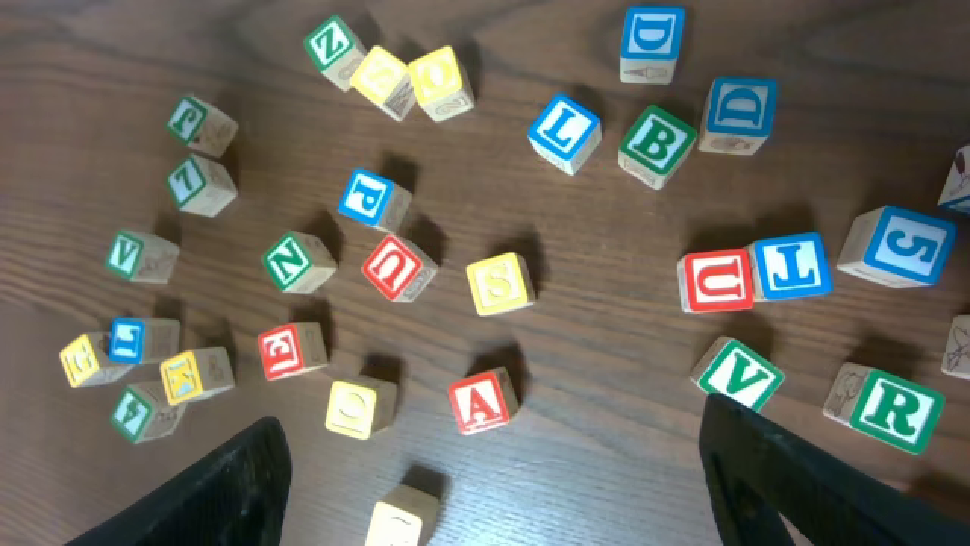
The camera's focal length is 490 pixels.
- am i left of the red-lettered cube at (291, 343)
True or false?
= false
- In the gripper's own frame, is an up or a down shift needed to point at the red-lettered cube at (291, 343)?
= down
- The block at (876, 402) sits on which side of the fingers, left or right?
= right
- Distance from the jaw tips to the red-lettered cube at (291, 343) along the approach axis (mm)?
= 189
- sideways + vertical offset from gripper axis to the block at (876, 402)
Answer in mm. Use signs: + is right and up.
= (182, -77)
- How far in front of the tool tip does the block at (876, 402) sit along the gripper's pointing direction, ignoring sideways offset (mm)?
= 108
